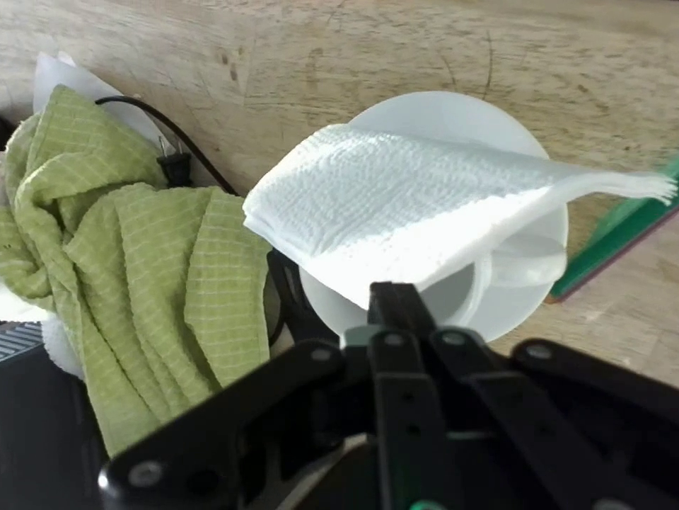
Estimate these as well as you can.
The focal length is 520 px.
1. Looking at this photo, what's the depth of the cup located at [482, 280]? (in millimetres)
249 millimeters
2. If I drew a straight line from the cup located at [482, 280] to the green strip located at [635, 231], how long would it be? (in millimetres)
124 millimeters
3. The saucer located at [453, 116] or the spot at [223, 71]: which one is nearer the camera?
the saucer located at [453, 116]
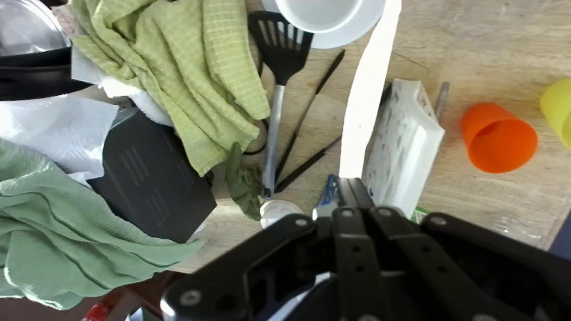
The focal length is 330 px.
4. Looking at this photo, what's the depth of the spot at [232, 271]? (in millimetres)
95 millimeters
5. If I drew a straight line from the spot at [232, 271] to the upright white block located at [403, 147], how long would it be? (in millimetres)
299 millimeters
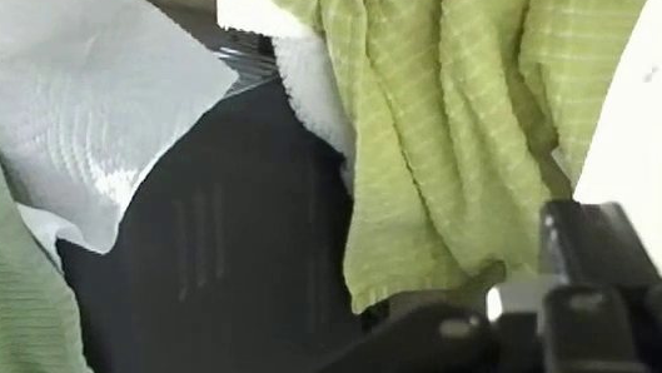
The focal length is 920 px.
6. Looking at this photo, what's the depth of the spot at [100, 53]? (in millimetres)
383 millimeters
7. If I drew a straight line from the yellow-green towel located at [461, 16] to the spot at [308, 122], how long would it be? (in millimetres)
90 millimeters
